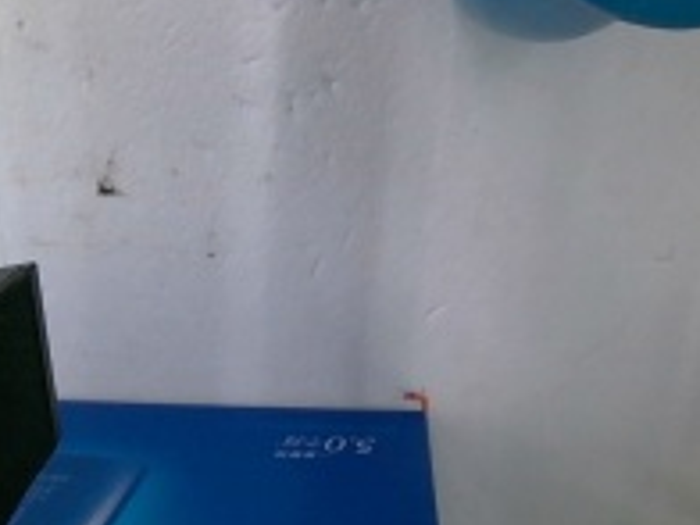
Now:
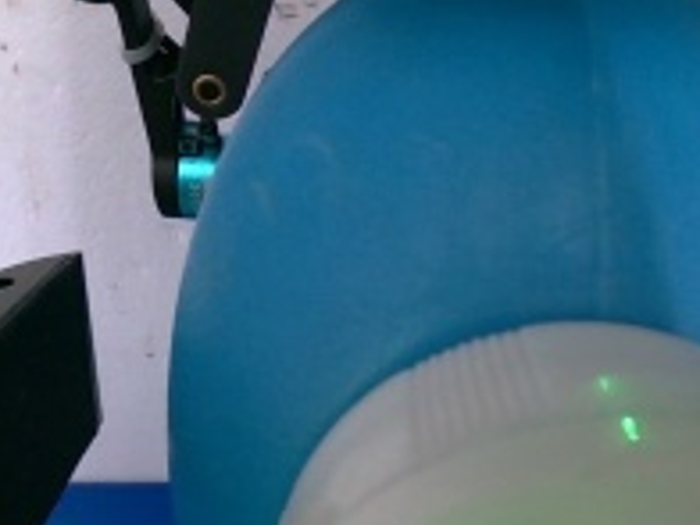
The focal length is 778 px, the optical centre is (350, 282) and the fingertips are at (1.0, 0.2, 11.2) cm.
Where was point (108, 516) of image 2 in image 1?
[155, 436]
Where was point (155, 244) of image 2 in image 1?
[223, 122]
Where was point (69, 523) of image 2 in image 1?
[110, 440]
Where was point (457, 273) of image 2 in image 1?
out of view
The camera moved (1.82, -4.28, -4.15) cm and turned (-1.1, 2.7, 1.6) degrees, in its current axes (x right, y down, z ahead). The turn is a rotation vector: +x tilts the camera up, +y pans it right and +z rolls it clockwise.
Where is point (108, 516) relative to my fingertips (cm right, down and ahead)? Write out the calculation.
Match in image 1: (155, 436)
Lens distortion: small
Without the rotation = (155, 436) rotated by (1.1, -2.7, -1.6) degrees = (121, 428)
Parallax in y = 428 - 516 = -88 px
Pixels from centre = 428 - 282 = 146 px
Depth = (focal length × move down - pixels from centre × move ahead) / parallax = (778 × (-4.28) - 146 × (-4.15)) / (-88) = (-3329.84 - (-605.9)) / (-88) = -2723.94 / (-88) = 31.0 cm
Right of the camera = (x - centre x) × depth / focal length = (108 - 350) × 31.0 / 778 = -9.6 cm
Down from the camera = (y - centre y) × depth / focal length = (516 - 282) × 31.0 / 778 = 9.3 cm
Offset = (right, down, depth) - fingertips = (-9.6, 9.3, 31.0) - (1.0, 0.2, 11.2) = (-10.6, 9.1, 19.8) cm
Is that point where the fingertips would close? no
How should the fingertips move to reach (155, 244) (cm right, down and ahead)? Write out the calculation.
Match in image 1: (223, 122)
Lens distortion: small
Without the rotation = (223, 122) rotated by (1.1, -2.7, -1.6) degrees = (180, 109)
Parallax in y = 109 - 244 = -135 px
Pixels from centre = 109 - 282 = -173 px
Depth = (focal length × move down - pixels from centre × move ahead) / parallax = (778 × (-4.28) - (-173) × (-4.15)) / (-135) = (-3329.84 - 717.95) / (-135) = -4047.79 / (-135) = 30.0 cm
Right of the camera = (x - centre x) × depth / focal length = (155 - 350) × 30.0 / 778 = -7.5 cm
Down from the camera = (y - centre y) × depth / focal length = (244 - 282) × 30.0 / 778 = -1.5 cm
Offset = (right, down, depth) - fingertips = (-7.5, -1.5, 30.0) - (1.0, 0.2, 11.2) = (-8.5, -1.7, 18.8) cm
Is that point where the fingertips would close? no
